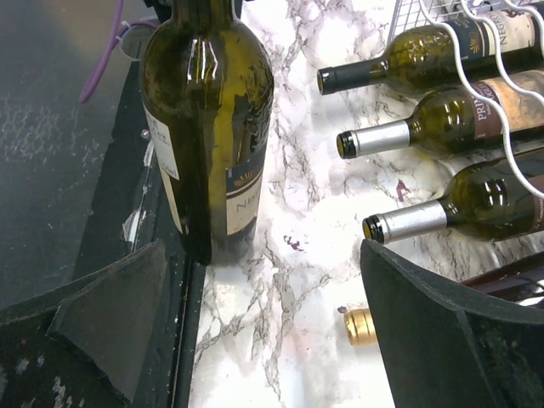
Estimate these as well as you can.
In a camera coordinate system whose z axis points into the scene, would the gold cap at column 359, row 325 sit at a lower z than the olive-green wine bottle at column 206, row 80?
no

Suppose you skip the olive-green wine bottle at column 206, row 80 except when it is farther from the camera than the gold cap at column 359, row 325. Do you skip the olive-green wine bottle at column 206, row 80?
yes

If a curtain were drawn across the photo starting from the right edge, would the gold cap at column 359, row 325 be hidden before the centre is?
yes

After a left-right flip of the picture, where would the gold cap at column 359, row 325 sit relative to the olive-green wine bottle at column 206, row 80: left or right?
left

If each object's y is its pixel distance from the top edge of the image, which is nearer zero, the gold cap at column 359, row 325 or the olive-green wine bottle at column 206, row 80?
the olive-green wine bottle

